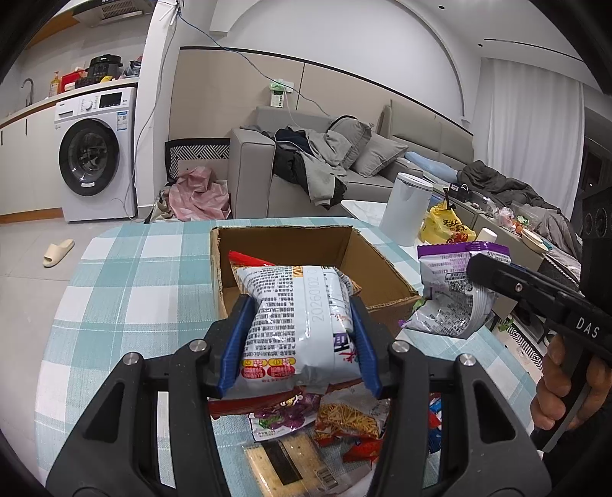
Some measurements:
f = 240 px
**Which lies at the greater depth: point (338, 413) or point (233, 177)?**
Point (233, 177)

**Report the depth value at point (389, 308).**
Approx. 10.1 inches

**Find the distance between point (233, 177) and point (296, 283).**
Approx. 66.0 inches

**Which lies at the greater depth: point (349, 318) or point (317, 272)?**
Point (317, 272)

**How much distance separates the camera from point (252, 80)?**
Approx. 67.0 inches

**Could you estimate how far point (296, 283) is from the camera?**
Approx. 4.4 inches

